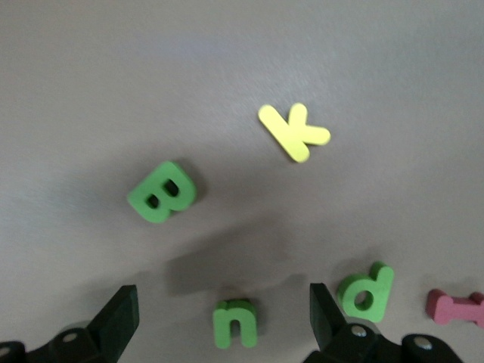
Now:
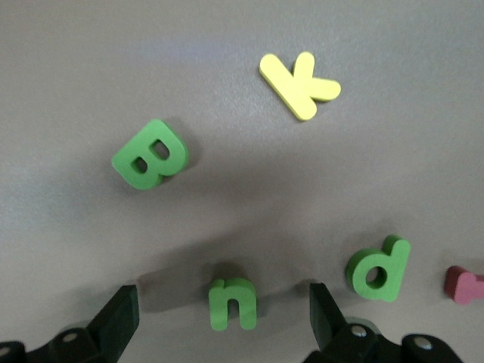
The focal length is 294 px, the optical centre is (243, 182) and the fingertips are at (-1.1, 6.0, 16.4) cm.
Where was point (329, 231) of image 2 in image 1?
[321, 257]
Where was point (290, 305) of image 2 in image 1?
[287, 325]
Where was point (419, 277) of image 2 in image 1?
[403, 300]
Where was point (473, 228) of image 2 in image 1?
[450, 255]
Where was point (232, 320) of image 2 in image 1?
[234, 339]
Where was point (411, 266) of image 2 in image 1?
[396, 289]
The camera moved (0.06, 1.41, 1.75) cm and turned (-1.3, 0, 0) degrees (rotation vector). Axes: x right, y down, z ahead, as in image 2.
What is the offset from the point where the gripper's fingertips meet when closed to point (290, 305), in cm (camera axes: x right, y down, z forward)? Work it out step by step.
In image 1: (287, 325)
Lens distortion: small
With the camera's turn undone = (287, 325) rotated by (1.3, 0, 0) degrees = (287, 317)
Disparity in y = 317 - 305 = 12 px
Pixels from centre = 317 - 182 = 135 px
Depth = (focal length * move down - pixels from centre * move ahead) / disparity = (294 * 1.41 - 135 * 1.75) / 12 = (414.54 - 236.25) / 12 = 178.29 / 12 = 14.9 cm
Right of the camera = (x - centre x) * depth / focal length = (290 - 243) * 14.9 / 294 = 2.4 cm
Down from the camera = (y - centre y) * depth / focal length = (305 - 182) * 14.9 / 294 = 6.2 cm
Offset = (right, down, depth) - fingertips = (2.4, 6.2, 14.9) - (-1.1, 6.0, 16.4) = (3.5, 0.2, -1.5) cm
Between the fingers? maybe
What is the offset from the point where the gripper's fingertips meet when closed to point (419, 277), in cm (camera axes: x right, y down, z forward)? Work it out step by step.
In image 1: (403, 300)
Lens distortion: small
With the camera's turn undone = (403, 300) rotated by (1.3, 0, 0) degrees = (402, 292)
Disparity in x = 402 - 419 = -17 px
Pixels from centre = 402 - 243 = 159 px
Depth = (focal length * move right - pixels from centre * move ahead) / disparity = (294 * 0.06 - 159 * 1.75) / (-17) = (17.64 - 278.25) / (-17) = -260.61 / (-17) = 15.3 cm
Right of the camera ≈ 9.3 cm
Down from the camera ≈ 5.0 cm
Offset = (right, down, depth) - fingertips = (9.3, 5.0, 15.3) - (-1.1, 6.0, 16.4) = (10.4, -1.0, -1.1) cm
Between the fingers? no
